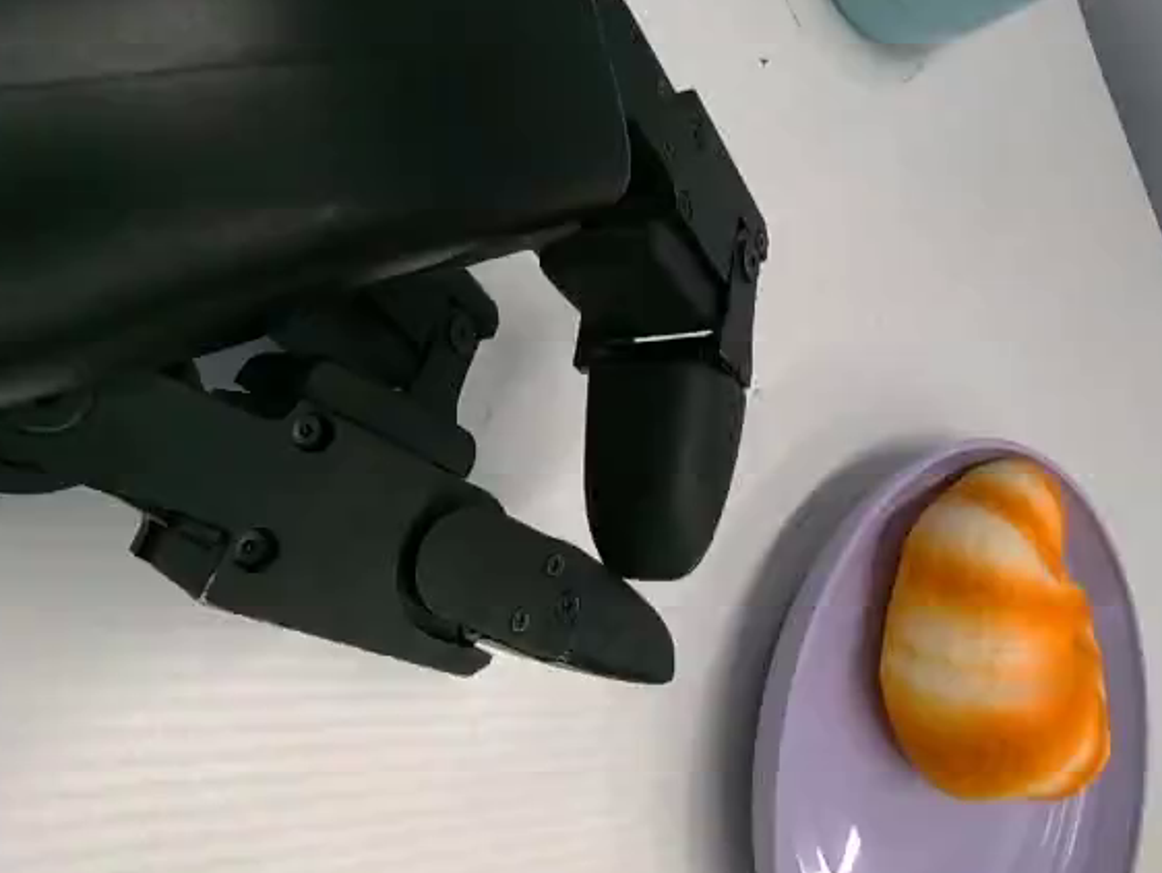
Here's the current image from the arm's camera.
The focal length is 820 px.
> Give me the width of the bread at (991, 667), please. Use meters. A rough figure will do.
0.07 meters
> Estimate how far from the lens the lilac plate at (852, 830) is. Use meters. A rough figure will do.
0.24 meters
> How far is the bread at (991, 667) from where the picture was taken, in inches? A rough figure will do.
9 inches
